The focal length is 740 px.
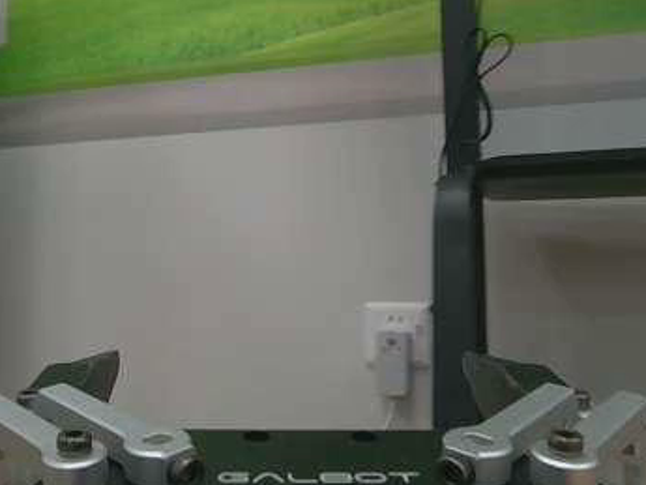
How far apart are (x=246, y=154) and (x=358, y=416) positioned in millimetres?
409

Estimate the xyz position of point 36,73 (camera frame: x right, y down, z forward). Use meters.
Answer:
(-0.482, -0.283, 1.181)

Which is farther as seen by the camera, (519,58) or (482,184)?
(519,58)

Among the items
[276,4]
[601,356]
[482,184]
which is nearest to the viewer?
[482,184]

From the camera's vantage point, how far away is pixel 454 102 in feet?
2.927

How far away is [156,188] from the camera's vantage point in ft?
3.688

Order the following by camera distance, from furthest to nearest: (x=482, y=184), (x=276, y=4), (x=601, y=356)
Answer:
(x=276, y=4) → (x=601, y=356) → (x=482, y=184)

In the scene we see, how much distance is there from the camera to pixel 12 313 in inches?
46.55

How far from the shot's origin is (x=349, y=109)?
105.2cm

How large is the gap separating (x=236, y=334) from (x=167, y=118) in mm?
349

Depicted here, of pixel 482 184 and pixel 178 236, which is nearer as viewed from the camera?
pixel 482 184

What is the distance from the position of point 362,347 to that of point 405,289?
10.2 cm

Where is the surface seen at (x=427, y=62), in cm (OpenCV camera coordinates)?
(14.5, -25.1, 102.5)

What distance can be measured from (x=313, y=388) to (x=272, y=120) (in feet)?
1.289

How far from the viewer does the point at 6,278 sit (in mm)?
1187

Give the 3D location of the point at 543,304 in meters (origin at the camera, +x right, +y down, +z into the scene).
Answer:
(0.286, 0.079, 0.990)

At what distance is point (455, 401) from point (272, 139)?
0.504 meters

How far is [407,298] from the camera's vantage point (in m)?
1.029

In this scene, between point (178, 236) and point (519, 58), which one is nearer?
point (519, 58)

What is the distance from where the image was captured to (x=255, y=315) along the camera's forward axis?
1082mm

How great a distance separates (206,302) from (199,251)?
3.03 inches

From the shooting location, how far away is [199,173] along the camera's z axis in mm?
1106

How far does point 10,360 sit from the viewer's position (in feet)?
3.879
